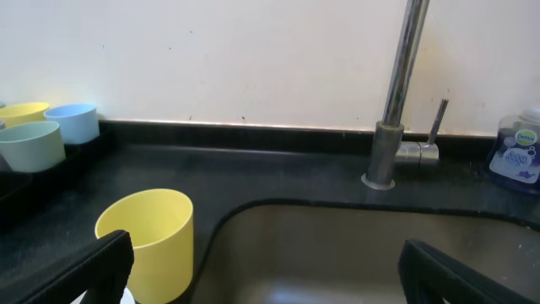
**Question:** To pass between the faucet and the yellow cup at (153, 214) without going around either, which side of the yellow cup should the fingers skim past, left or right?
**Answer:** right

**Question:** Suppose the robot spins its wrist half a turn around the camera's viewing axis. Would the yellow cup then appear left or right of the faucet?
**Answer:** right

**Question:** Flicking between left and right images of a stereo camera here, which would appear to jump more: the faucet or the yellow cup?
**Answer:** the yellow cup

